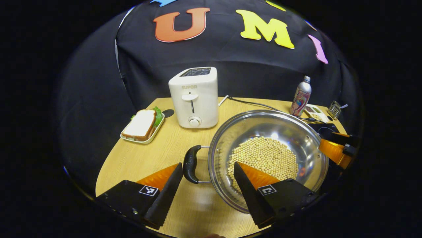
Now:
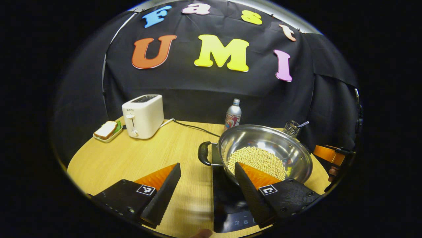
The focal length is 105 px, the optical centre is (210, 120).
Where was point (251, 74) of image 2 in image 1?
[297, 51]
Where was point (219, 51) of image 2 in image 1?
[263, 26]
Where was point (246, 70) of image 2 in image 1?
[293, 47]
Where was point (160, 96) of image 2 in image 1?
[213, 68]
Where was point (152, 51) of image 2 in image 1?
[182, 23]
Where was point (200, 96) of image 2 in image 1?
[253, 70]
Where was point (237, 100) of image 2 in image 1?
[308, 77]
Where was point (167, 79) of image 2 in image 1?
[211, 51]
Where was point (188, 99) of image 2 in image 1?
[239, 73]
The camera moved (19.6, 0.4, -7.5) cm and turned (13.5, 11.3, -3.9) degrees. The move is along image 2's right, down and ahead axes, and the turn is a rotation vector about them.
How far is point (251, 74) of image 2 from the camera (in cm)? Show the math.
Same point in image 1: (297, 51)
Lens distortion: too large to triangulate
Depth by eye ≈ 58.2 cm
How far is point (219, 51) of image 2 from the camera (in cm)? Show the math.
Same point in image 1: (263, 26)
Lens distortion: too large to triangulate
Depth by eye ≈ 51.6 cm
